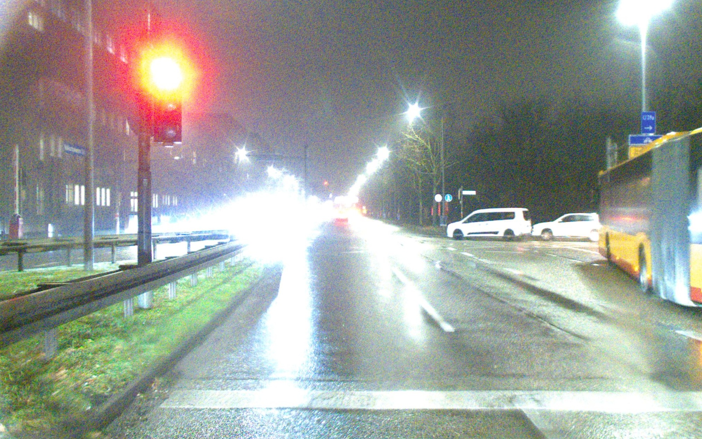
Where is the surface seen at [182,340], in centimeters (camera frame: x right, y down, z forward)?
(-183, 125, 662)

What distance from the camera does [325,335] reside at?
7.82 metres

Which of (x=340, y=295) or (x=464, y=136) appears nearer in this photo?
(x=340, y=295)

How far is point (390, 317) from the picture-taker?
9.30m

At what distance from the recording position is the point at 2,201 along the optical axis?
3681cm

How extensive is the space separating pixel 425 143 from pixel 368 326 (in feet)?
165

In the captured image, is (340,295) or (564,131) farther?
(564,131)

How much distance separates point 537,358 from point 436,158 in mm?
52059

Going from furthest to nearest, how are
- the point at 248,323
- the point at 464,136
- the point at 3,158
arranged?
1. the point at 464,136
2. the point at 3,158
3. the point at 248,323

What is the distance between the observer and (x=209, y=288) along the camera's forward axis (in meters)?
10.5

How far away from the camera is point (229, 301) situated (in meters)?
9.83

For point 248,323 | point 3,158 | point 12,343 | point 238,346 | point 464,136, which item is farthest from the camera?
point 464,136

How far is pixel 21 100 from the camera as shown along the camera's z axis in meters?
45.5

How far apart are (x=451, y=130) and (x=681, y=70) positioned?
34.4 metres

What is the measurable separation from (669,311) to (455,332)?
4.08m

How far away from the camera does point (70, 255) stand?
1435cm

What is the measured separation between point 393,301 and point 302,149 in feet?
104

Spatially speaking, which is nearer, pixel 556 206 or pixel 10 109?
pixel 10 109

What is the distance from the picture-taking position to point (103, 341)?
6.18 m

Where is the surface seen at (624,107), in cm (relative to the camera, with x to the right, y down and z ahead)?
(1185, -461, 2604)

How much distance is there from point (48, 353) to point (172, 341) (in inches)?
48.5

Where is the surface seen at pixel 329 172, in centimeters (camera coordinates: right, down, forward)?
(-150, -313, 4206)

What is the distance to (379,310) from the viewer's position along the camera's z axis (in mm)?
9961
